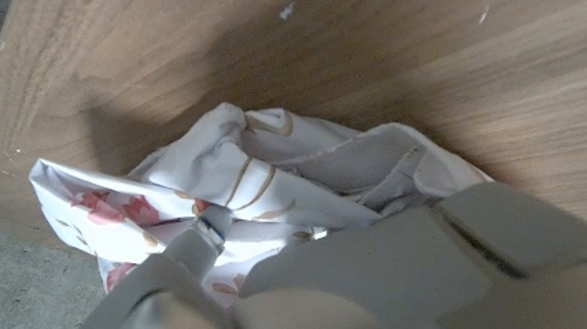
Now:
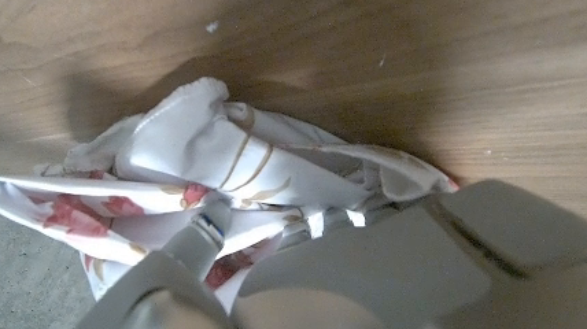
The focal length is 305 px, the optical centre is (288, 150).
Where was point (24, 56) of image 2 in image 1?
[96, 92]
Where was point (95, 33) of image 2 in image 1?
[165, 49]
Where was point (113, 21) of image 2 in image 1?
[184, 29]
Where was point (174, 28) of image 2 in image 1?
[245, 24]
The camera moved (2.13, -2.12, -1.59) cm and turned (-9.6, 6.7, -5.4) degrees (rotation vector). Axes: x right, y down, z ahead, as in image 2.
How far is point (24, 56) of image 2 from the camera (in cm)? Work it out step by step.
In image 1: (96, 92)
Lens distortion: small, but non-square pixels can throw off triangulation
Estimated depth ~ 16.6 cm
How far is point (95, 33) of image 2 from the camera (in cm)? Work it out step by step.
In image 1: (165, 49)
Lens distortion: small, but non-square pixels can throw off triangulation
Estimated depth ~ 13.7 cm
